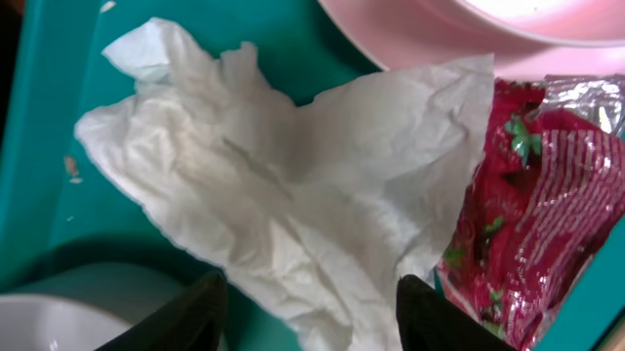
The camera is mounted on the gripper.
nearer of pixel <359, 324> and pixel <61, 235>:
Pixel <359, 324>.
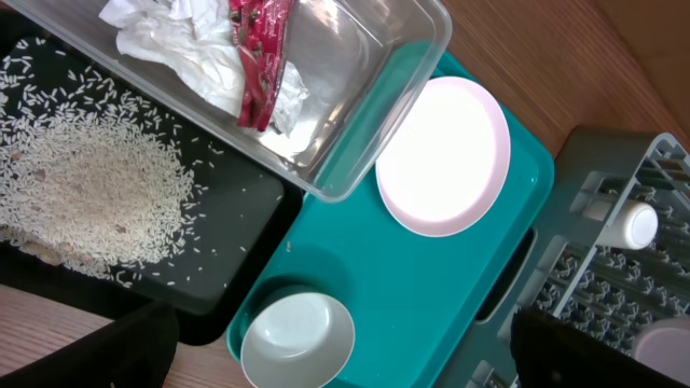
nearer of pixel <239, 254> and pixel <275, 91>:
Pixel <275, 91>.
